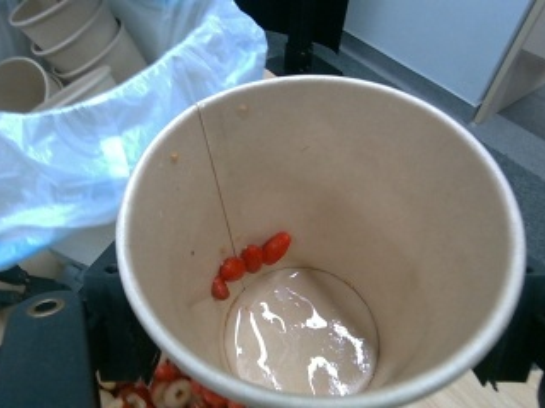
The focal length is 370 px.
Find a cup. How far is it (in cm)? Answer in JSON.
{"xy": [384, 196], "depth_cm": 11.0}
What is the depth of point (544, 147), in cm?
138.4
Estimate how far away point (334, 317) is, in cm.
14.3
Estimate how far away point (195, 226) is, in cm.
10.4
